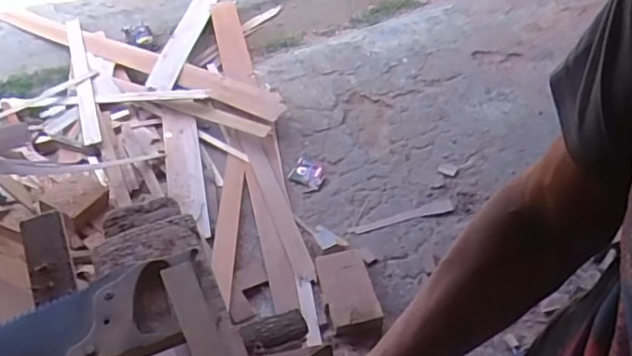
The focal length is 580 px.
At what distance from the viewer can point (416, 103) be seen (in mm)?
2001

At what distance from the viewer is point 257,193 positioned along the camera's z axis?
1712mm

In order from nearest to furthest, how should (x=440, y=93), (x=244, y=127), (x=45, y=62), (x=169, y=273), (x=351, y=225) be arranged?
1. (x=169, y=273)
2. (x=351, y=225)
3. (x=244, y=127)
4. (x=440, y=93)
5. (x=45, y=62)

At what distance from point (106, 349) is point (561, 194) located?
49.4 cm

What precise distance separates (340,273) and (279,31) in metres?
1.342

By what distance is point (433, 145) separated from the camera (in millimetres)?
1864

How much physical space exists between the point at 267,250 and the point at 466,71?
1012 millimetres

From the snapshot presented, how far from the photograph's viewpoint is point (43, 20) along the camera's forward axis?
2416 millimetres

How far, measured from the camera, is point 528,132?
6.153 ft

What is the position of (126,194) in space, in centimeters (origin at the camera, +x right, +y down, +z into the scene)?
(-54.8, 4.7, 168.9)

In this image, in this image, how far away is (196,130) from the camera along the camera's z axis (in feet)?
6.162

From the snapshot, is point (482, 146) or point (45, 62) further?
point (45, 62)

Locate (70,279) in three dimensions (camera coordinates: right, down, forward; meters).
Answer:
(-0.324, 0.133, 0.771)

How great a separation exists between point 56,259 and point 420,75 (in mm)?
1558

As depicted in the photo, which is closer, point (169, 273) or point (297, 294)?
point (169, 273)

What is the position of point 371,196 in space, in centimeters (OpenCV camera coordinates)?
(16.4, 5.4, 172.6)

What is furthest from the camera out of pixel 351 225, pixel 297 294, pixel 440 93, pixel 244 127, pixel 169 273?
pixel 440 93

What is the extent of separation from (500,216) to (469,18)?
2.039 m

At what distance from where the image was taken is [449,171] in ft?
5.841

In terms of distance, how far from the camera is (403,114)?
1.970 m

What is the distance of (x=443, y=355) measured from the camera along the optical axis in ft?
1.611

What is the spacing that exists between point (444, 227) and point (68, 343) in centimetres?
119.0

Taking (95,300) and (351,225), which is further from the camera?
(351,225)
